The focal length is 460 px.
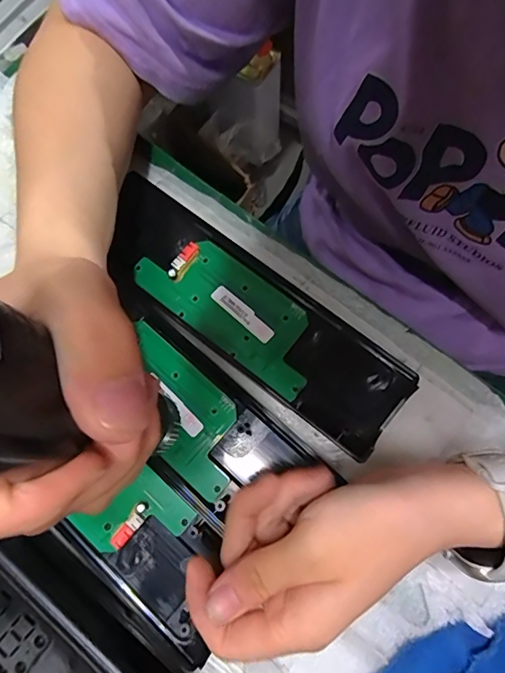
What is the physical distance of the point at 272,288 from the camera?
0.305 metres

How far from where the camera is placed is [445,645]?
257 millimetres

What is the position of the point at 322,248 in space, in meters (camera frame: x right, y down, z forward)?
(0.068, -0.085, 0.445)

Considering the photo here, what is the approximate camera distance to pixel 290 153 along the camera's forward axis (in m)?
1.206

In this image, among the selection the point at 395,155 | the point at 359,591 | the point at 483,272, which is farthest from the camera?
the point at 483,272

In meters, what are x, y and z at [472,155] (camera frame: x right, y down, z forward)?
(0.115, -0.094, 0.240)

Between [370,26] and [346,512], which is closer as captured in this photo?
[346,512]

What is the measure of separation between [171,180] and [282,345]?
6.18 inches

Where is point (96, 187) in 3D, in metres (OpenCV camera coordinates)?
(-0.077, -0.074, 0.228)

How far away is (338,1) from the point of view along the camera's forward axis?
0.228 metres

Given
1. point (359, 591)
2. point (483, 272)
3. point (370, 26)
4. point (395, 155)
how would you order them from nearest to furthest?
1. point (359, 591)
2. point (370, 26)
3. point (395, 155)
4. point (483, 272)

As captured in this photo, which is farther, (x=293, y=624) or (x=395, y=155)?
(x=395, y=155)

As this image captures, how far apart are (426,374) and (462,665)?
0.161 meters

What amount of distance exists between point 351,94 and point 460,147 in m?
0.065

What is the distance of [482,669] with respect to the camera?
24.6 cm

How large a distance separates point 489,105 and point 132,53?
8.11 inches

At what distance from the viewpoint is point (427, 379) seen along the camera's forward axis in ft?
0.979

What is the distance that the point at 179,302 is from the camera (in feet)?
0.999

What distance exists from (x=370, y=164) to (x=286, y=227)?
276 millimetres

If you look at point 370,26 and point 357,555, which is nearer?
point 357,555

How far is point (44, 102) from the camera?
26.2 centimetres

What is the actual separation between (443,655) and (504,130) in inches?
10.97

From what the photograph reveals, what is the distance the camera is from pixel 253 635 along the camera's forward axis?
200 millimetres
